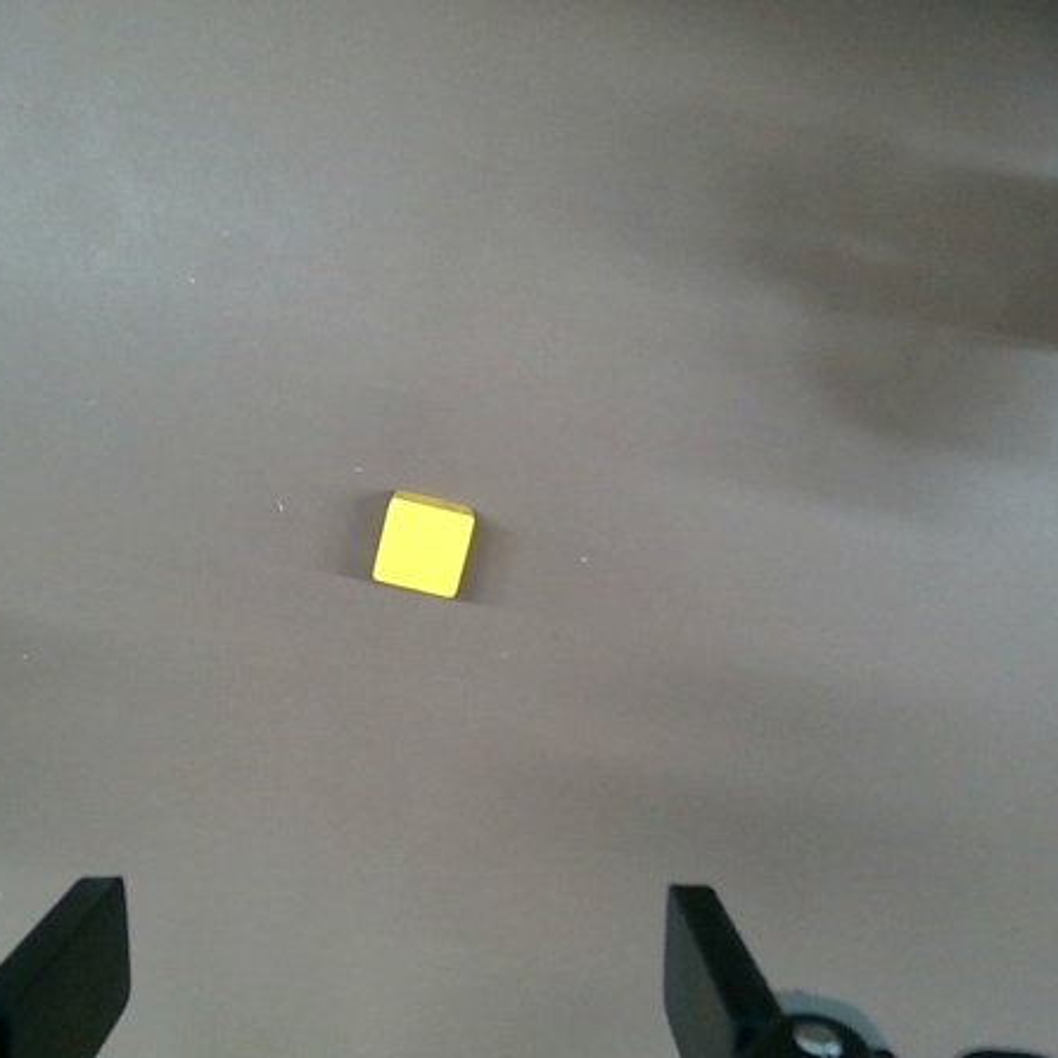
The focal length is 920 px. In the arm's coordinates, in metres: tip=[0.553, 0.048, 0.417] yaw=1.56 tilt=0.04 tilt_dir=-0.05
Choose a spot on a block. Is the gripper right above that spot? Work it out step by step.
Block: at (421, 544)
Spot straight below the gripper: (442, 578)
Error right in the picture ~ -0.012 m
Error up in the picture ~ 0.020 m
Picture right, in the arm's axes = (cos(yaw), sin(yaw)) = (cos(1.56), sin(1.56)) = (0.011, 1.000)
Picture up, in the arm's axes = (-sin(yaw), cos(yaw)) = (-1.000, 0.011)
Move = error right * picture right + error up * picture up = -0.012 * (0.011, 1.000) + 0.020 * (-1.000, 0.011) = (-0.020, -0.012) m
Target = tip + move = (0.553, 0.048) + (-0.020, -0.012) = (0.533, 0.036) m
Distance to move = sqrt((-0.020)**2 + (-0.012)**2) = 0.023 m
Lined up (within 0.02 m)? 0.023 >= 0.02, so no
